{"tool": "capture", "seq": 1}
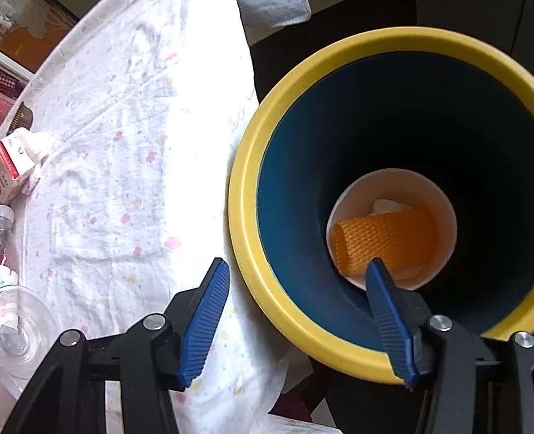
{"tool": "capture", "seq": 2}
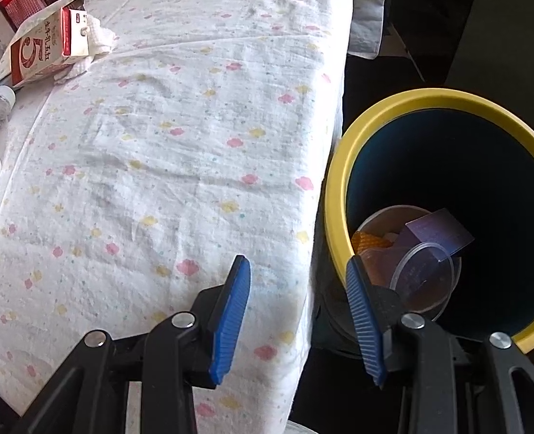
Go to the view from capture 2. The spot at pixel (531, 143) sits 189 millimeters from the camera.
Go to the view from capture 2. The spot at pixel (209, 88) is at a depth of 191 millimeters.
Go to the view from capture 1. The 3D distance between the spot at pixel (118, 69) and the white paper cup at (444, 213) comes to 354 millimeters.
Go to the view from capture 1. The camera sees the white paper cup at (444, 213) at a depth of 263 millimeters.
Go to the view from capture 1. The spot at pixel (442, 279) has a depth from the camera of 239 millimeters.
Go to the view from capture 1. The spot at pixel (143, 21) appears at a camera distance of 247 millimeters.
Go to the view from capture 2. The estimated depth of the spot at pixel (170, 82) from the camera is 200 millimeters.
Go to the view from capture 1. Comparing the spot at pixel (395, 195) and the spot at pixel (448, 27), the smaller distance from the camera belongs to the spot at pixel (395, 195).
